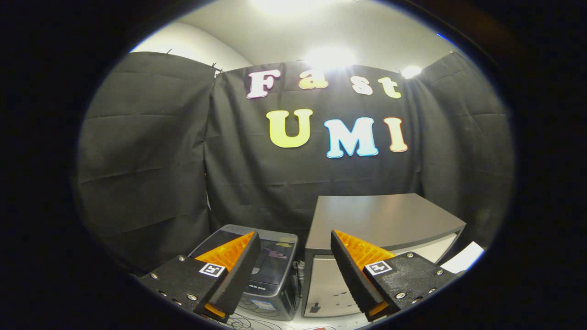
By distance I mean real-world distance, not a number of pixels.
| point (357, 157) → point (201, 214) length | 1166 millimeters. |
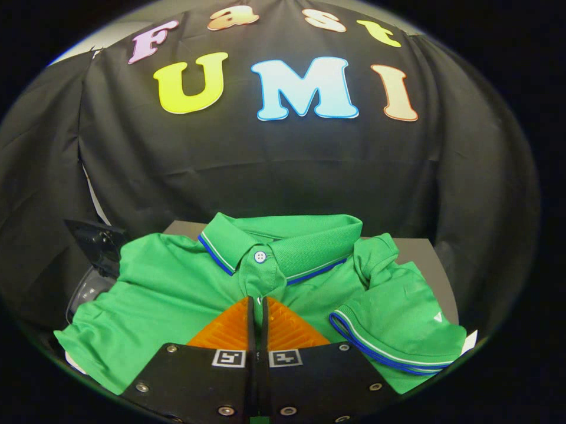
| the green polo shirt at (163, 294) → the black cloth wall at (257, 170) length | 636 millimeters. |
